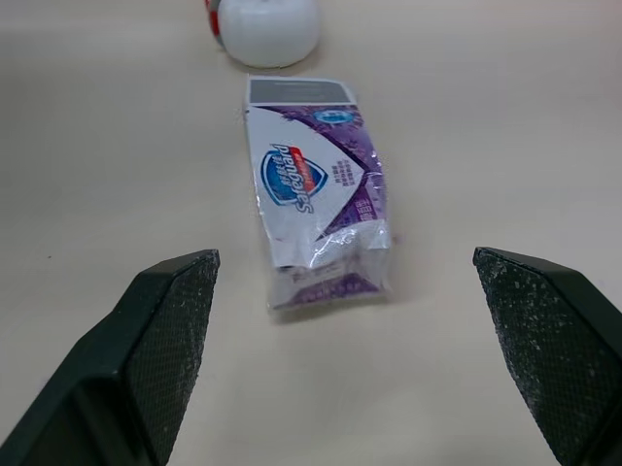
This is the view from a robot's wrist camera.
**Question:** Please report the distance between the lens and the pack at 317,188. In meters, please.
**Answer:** The depth is 0.164 m.

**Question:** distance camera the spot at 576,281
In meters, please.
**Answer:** It's 0.072 m away.

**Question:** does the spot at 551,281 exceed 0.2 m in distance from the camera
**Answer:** No.

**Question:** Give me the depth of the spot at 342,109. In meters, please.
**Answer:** It's roughly 0.198 m from the lens.

